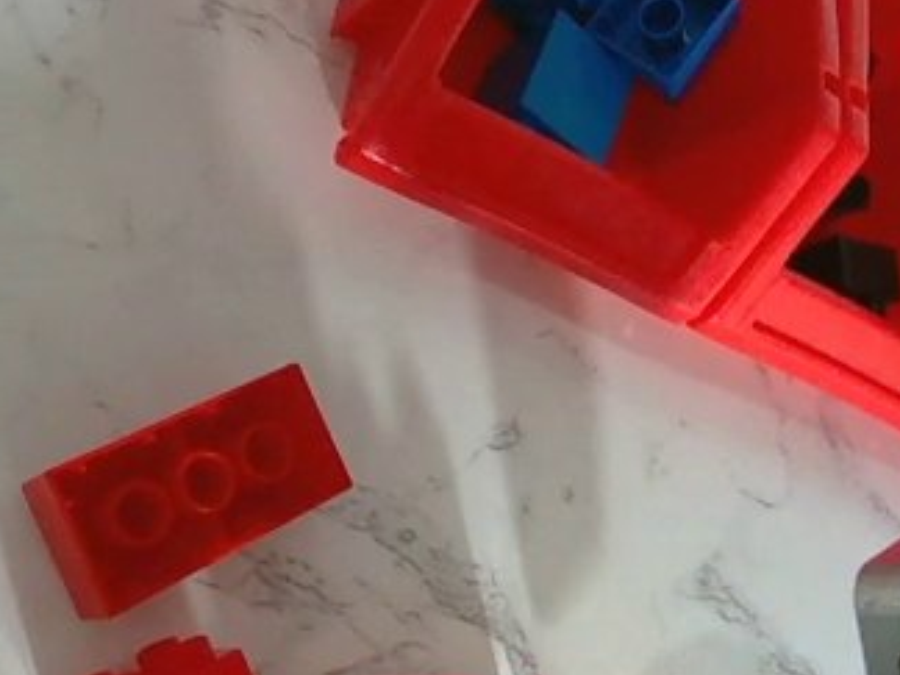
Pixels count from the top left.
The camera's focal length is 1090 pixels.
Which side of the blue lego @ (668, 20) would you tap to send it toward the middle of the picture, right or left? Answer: Right.
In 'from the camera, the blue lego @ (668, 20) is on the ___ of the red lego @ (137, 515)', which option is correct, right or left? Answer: Right.
